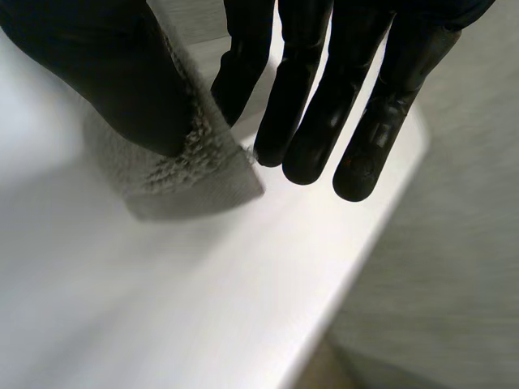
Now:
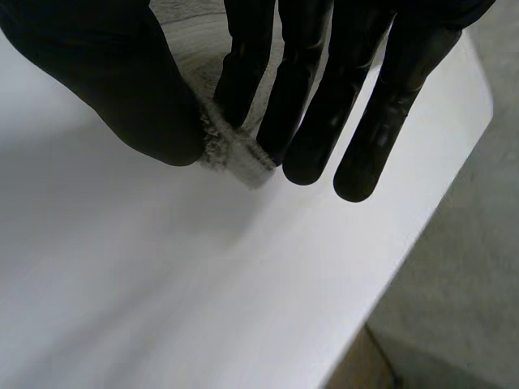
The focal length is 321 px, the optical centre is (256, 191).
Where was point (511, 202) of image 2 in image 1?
[446, 221]
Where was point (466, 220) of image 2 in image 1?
[411, 238]
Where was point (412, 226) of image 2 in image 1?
[353, 250]
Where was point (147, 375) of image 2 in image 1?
out of view
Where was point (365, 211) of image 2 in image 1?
[310, 240]
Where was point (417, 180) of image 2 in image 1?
[356, 209]
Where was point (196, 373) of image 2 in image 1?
out of view
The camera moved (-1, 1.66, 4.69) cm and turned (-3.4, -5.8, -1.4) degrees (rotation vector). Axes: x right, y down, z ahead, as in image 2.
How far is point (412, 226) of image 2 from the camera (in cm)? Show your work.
Match in image 1: (353, 250)
Lens distortion: small
Corrected for the turn = (353, 250) rotated by (3.4, 5.8, 1.4) degrees = (387, 235)
Disparity in x = 387 - 412 = -25 px
Pixels from centre = 387 - 256 = 131 px
Depth = (focal length × move right - pixels from centre × move ahead) / disparity = (321 × (-1) - 131 × 4.69) / (-25) = (-321 - 614.39) / (-25) = -935.39 / (-25) = 37.4 cm
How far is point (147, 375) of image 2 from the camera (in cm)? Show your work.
Match in image 1: out of view, so can't triangulate
Depth by eye ≈ 19.3 cm
